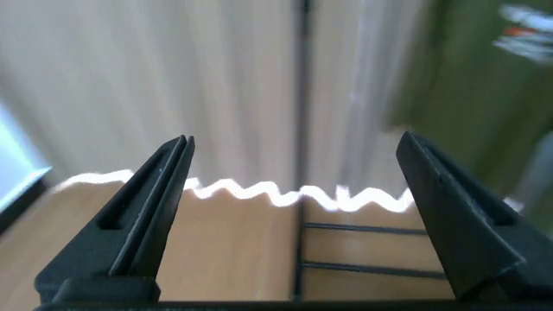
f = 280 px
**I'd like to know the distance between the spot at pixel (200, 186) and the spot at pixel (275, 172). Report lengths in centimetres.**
36.7

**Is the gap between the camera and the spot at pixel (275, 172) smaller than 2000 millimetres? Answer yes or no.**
Yes

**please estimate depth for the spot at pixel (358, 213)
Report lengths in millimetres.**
1120

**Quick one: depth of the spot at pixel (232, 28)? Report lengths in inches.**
30.6

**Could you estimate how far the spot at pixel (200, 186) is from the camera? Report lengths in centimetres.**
130.3

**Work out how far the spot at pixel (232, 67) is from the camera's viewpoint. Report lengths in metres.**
0.853

